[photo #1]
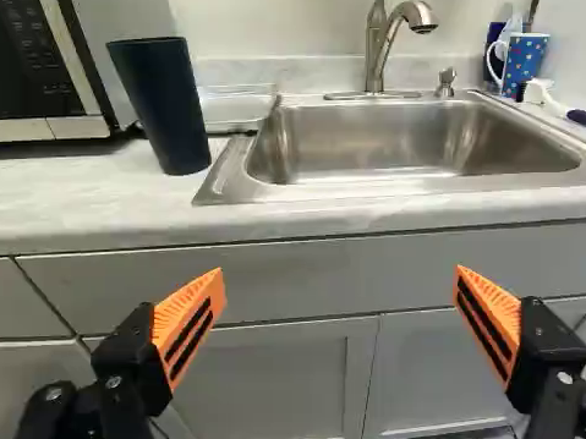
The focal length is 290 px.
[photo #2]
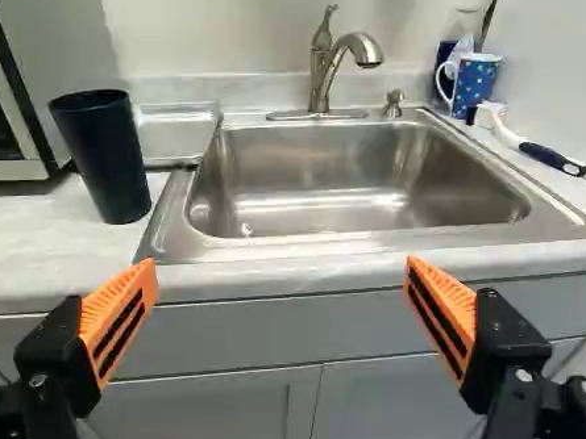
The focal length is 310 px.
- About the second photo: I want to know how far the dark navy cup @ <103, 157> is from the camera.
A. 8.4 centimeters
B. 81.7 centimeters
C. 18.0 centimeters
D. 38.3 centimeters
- D.
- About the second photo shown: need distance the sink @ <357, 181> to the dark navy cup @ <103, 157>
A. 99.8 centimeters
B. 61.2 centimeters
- B.
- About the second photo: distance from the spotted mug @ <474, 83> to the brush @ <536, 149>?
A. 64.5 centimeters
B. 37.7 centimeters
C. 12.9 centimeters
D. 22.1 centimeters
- D.
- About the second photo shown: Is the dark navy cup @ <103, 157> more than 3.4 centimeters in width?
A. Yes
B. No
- A.
